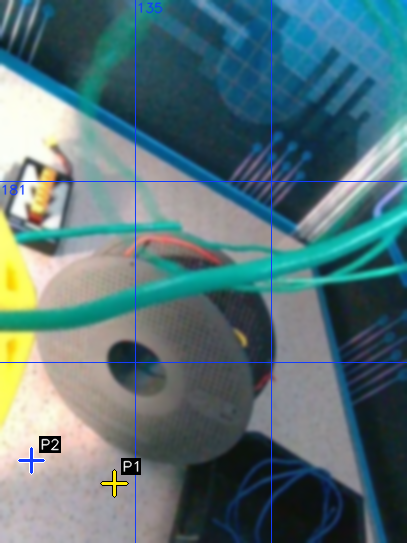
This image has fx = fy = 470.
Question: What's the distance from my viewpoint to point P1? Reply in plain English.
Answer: 40.6 centimeters from the camera.

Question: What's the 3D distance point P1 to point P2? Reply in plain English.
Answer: My estimate is 7.8 centimeters.

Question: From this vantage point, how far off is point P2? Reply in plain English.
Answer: Estimated at 37.7 centimeters.

